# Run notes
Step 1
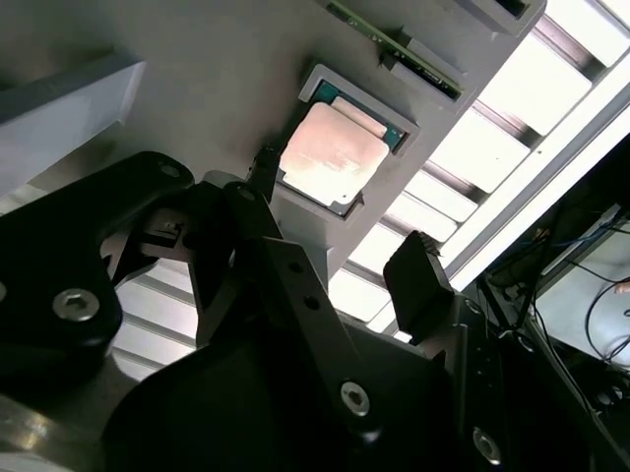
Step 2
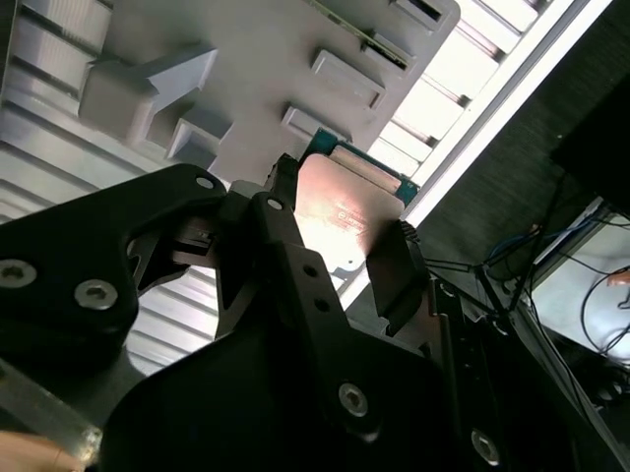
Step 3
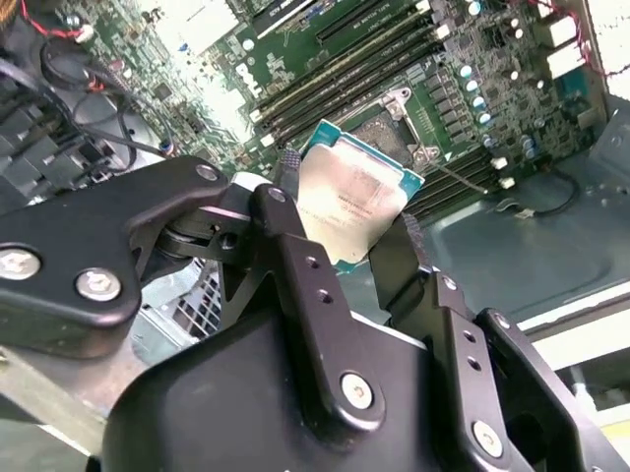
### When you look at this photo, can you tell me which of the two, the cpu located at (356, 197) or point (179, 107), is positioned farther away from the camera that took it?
point (179, 107)

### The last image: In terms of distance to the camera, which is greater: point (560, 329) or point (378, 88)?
point (378, 88)

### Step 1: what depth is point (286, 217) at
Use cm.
22.2 cm

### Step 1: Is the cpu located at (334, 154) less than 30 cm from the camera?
yes

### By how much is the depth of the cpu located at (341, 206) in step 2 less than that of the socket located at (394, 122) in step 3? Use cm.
16.3 cm

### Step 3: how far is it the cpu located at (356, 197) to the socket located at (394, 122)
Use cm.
19.1 cm

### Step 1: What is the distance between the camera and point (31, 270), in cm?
6.2 cm

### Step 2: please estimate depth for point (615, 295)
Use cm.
128.7 cm

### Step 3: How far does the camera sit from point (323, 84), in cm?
29.6 cm

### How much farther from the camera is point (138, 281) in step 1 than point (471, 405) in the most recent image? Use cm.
18.6 cm

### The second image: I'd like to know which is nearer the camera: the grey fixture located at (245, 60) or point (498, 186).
the grey fixture located at (245, 60)

